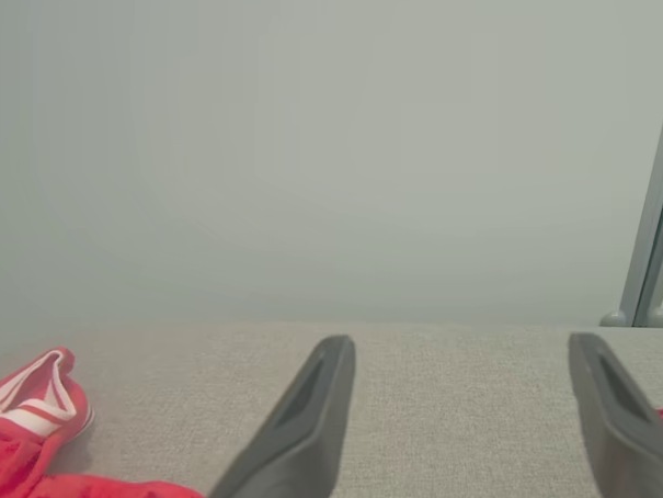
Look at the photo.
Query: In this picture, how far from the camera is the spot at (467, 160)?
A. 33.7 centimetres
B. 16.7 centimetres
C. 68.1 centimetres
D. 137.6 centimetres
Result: C
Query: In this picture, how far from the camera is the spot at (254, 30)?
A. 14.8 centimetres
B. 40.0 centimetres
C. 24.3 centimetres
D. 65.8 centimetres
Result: D
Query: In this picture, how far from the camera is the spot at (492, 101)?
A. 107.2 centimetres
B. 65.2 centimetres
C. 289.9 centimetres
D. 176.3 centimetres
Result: B
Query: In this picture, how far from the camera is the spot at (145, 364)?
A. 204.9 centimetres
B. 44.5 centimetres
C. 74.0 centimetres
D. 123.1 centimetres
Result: B
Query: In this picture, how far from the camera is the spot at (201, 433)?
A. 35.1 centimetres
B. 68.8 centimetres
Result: A
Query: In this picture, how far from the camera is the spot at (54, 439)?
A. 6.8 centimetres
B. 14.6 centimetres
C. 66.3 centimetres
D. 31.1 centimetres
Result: D
